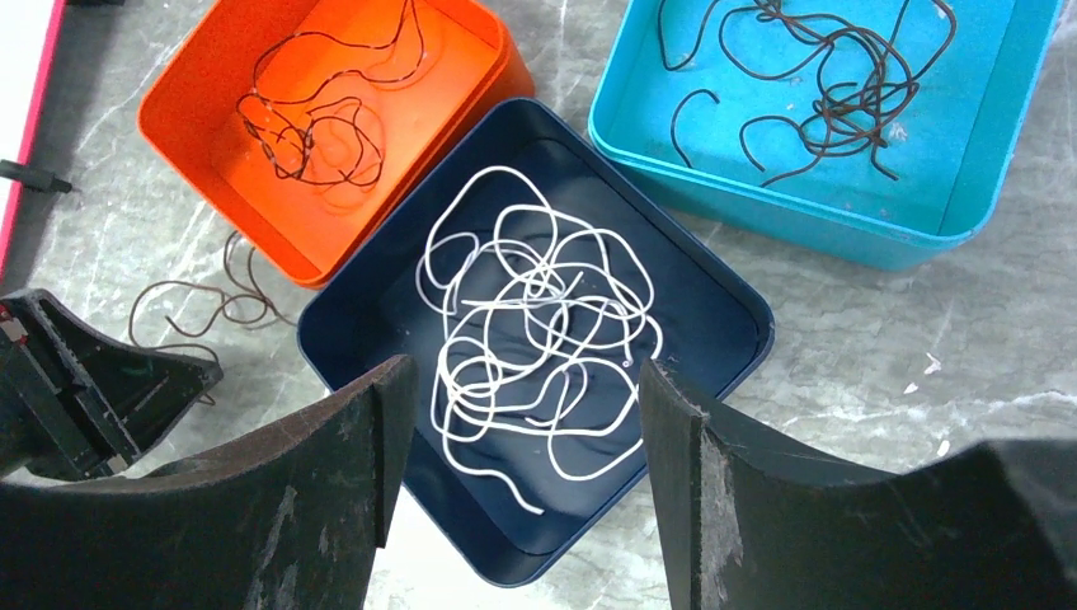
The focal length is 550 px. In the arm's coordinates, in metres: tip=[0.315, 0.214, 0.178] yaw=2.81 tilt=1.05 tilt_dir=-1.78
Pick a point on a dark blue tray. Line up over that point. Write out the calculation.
Dark blue tray: at (368, 320)
Spot straight below the gripper: (605, 384)
Gap right in the image ≈ -0.147 m
Gap up in the image ≈ 0.040 m
Image right, in the arm's axes = (cos(yaw), sin(yaw)) = (cos(2.81), sin(2.81)) = (-0.946, 0.326)
Image up, in the arm's axes = (-sin(yaw), cos(yaw)) = (-0.326, -0.946)
Move = gap right × image right + gap up × image up = -0.147 × (-0.946, 0.326) + 0.040 × (-0.326, -0.946) = (0.126, -0.086) m
New position = tip + move = (0.315, 0.214) + (0.126, -0.086) = (0.441, 0.128) m
Length of the move = √(0.126² + (-0.086)²) = 0.153 m
Lined up already (within 0.02 m)? 0.153 ≥ 0.02, so no
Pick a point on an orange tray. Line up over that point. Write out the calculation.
Orange tray: at (304, 223)
Spot straight below the gripper: (605, 384)
Gap right in the image ≈ -0.201 m
Gap up in the image ≈ 0.108 m
Image right, in the arm's axes = (cos(yaw), sin(yaw)) = (cos(2.81), sin(2.81)) = (-0.946, 0.326)
Image up, in the arm's axes = (-sin(yaw), cos(yaw)) = (-0.326, -0.946)
Move = gap right × image right + gap up × image up = -0.201 × (-0.946, 0.326) + 0.108 × (-0.326, -0.946) = (0.155, -0.168) m
New position = tip + move = (0.315, 0.214) + (0.155, -0.168) = (0.470, 0.046) m
Length of the move = √(0.155² + (-0.168)²) = 0.229 m
Lined up already (within 0.02 m)? 0.229 ≥ 0.02, so no
